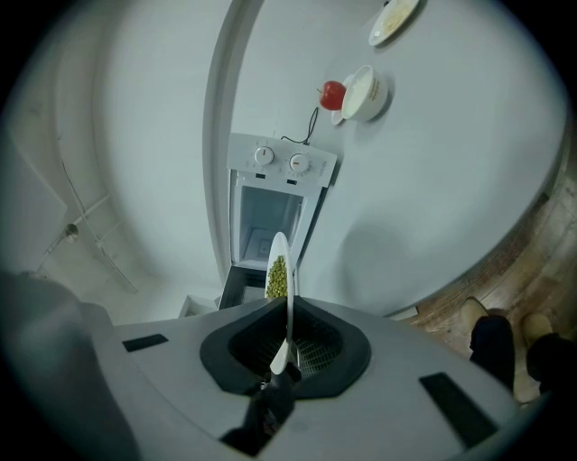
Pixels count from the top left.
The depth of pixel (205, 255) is 153 cm.
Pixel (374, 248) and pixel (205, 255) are 181 cm apart.
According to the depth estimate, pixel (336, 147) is 33 cm from the camera.
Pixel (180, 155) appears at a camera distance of 82 cm.
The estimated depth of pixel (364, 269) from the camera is 18 cm.
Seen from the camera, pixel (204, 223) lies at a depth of 123 cm.
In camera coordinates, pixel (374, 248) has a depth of 17 cm.
